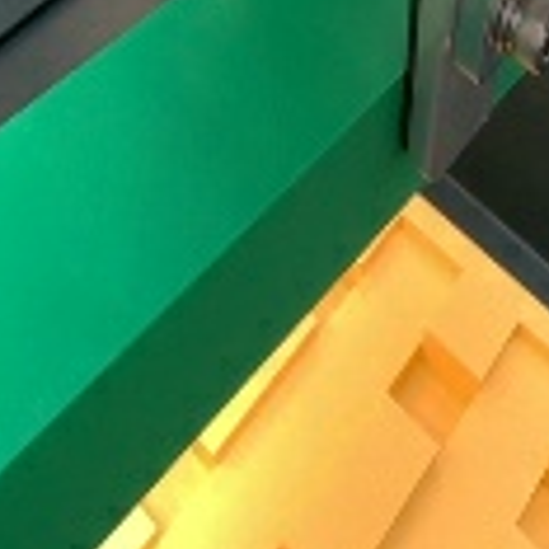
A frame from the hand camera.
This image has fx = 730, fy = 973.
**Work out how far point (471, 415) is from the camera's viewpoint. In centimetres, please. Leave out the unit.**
34.5

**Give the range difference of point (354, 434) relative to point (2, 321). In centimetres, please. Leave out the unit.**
23.2

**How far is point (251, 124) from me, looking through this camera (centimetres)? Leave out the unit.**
11.6

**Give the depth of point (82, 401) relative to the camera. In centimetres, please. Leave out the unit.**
9.6

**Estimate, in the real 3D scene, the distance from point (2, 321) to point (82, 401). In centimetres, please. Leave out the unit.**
1.4

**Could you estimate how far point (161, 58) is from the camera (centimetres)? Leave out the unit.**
12.3

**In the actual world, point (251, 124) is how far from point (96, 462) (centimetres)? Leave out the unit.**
4.4

